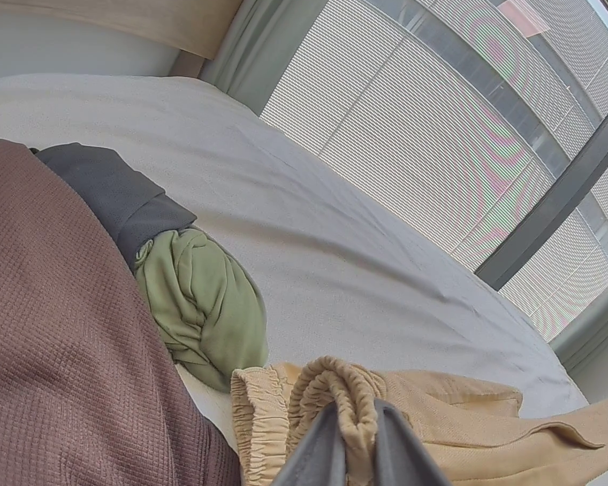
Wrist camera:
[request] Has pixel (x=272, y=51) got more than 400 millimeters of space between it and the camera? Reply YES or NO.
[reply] YES.
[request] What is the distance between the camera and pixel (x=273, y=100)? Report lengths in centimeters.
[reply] 109.3 centimeters.
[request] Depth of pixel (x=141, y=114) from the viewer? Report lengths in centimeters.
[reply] 43.9 centimeters.
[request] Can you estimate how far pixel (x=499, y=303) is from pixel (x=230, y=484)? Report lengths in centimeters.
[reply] 119.7 centimeters.
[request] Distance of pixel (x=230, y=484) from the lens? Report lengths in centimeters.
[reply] 12.5 centimeters.
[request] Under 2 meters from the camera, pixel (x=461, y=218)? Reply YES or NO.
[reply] YES.
